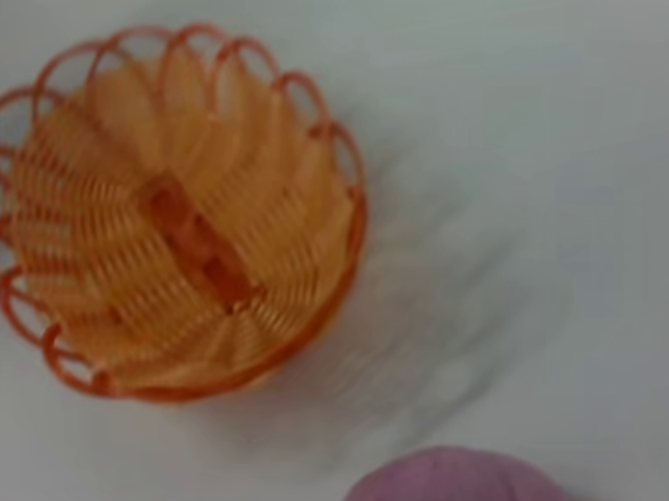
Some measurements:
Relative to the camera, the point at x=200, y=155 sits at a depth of 35.9 cm.
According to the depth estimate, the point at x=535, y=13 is 36.4 cm from the camera.
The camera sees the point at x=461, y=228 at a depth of 32.0 cm.
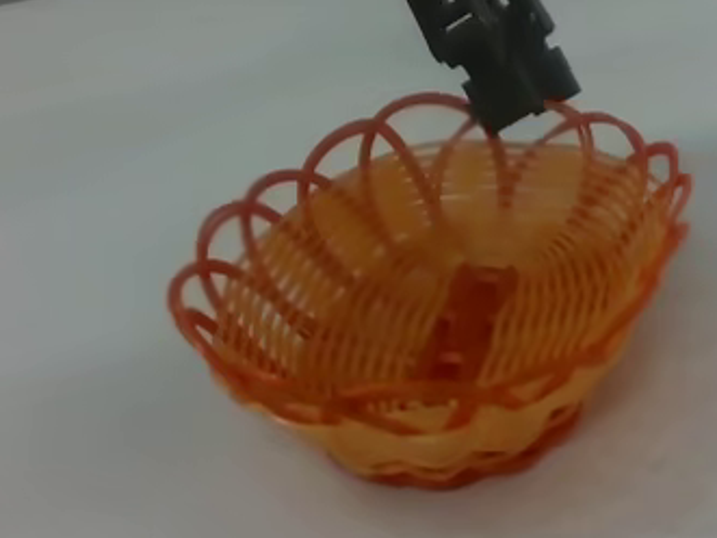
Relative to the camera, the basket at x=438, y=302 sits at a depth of 36.9 cm.
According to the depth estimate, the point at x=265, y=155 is 52.4 cm from the camera.
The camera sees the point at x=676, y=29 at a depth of 59.8 cm.
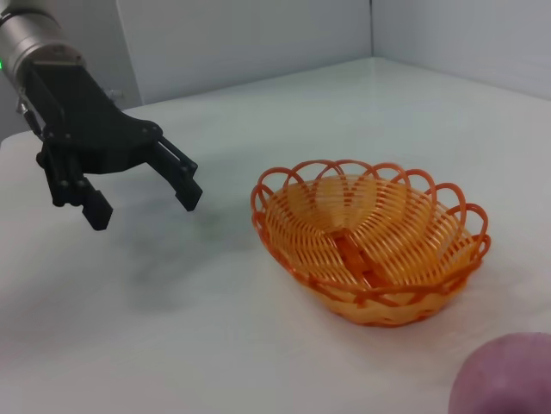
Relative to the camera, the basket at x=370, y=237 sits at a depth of 34.8 cm.
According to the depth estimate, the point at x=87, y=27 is 87.5 cm from the camera.
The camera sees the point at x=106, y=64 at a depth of 91.0 cm.
